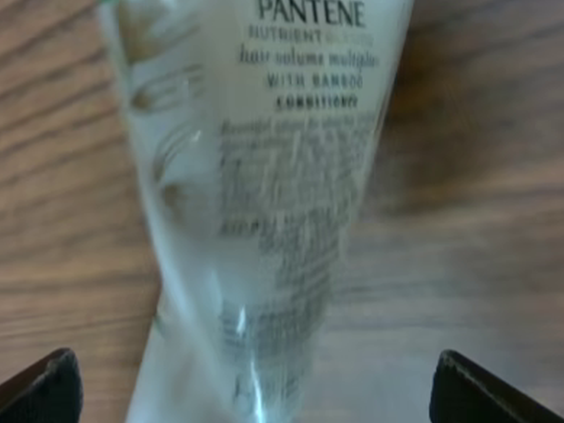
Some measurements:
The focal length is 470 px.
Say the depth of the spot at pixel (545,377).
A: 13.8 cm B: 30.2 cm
A
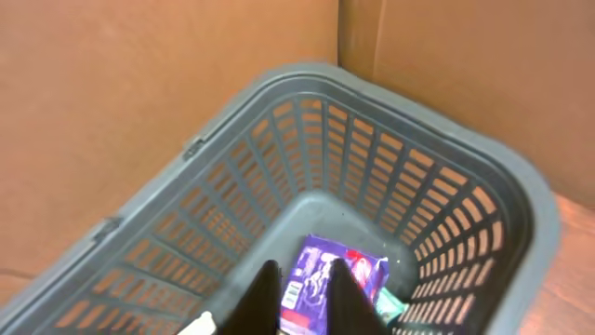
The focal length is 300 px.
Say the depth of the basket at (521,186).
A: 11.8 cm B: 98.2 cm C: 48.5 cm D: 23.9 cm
D
